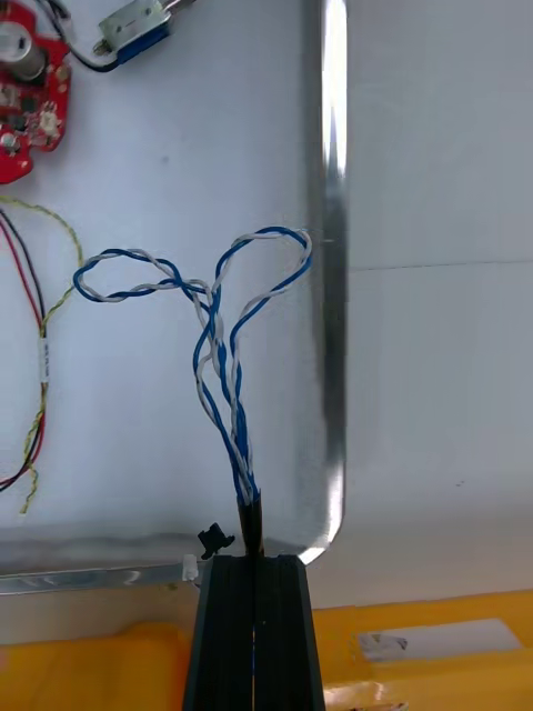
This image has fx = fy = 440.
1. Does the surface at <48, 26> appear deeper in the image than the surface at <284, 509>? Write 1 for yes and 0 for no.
0
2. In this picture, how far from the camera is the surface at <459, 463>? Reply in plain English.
I'd estimate 27.3 cm.
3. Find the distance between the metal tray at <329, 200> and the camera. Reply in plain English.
I'd say 23.2 cm.
